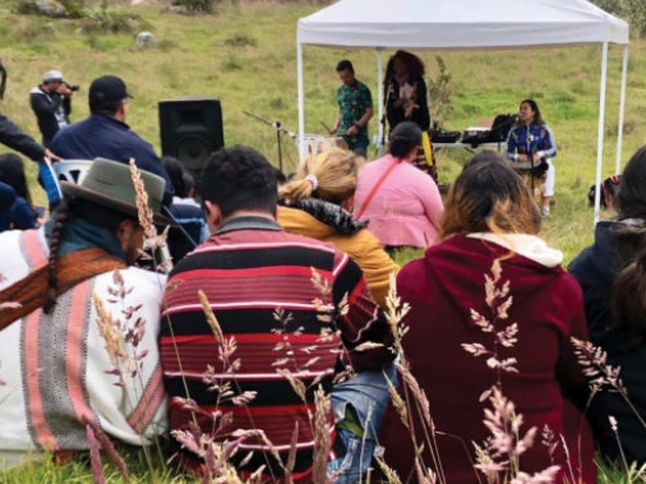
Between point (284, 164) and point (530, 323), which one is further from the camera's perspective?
point (284, 164)

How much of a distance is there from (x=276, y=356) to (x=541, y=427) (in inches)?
30.3

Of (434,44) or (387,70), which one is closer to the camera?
(434,44)

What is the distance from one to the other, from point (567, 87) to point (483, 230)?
12992mm

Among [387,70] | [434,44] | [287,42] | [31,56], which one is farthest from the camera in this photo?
[287,42]

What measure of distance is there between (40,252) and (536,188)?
570 centimetres

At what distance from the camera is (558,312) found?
2287mm

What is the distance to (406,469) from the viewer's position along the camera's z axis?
2.46m

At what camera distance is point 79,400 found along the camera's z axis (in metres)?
2.38

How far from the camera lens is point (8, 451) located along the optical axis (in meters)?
2.43

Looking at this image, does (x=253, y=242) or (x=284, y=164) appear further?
(x=284, y=164)

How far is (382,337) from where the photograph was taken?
263 centimetres

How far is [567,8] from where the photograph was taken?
678 centimetres

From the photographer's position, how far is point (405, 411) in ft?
3.83

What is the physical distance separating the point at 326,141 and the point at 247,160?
17.9ft

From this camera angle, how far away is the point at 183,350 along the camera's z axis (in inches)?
92.0

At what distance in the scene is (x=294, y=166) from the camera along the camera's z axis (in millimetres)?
9616

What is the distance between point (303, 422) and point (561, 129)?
10.5 m

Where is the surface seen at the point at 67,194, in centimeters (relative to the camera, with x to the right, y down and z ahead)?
(-77, -14, 248)

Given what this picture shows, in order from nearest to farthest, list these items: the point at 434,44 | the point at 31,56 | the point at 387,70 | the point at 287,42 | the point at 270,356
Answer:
the point at 270,356 < the point at 434,44 < the point at 387,70 < the point at 31,56 < the point at 287,42

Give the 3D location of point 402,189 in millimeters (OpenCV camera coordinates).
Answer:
(512, -337, 5182)

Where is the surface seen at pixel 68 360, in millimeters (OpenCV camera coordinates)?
(-732, 340, 2382)

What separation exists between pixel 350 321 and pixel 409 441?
400 millimetres
